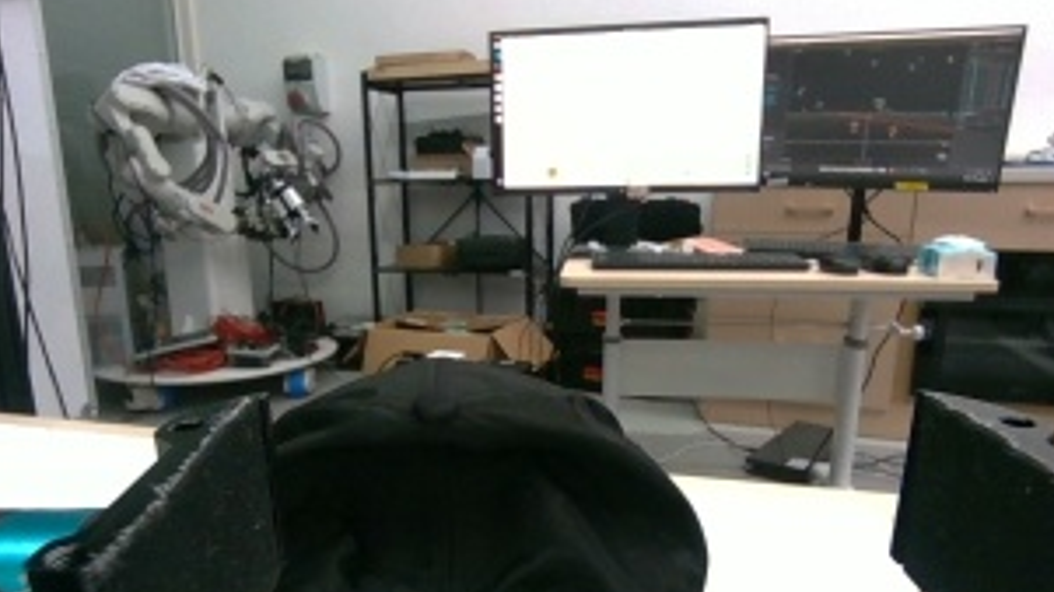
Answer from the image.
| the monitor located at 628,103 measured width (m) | 0.4 |
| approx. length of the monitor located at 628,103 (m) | 0.6 |
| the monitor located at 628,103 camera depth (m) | 1.7 |
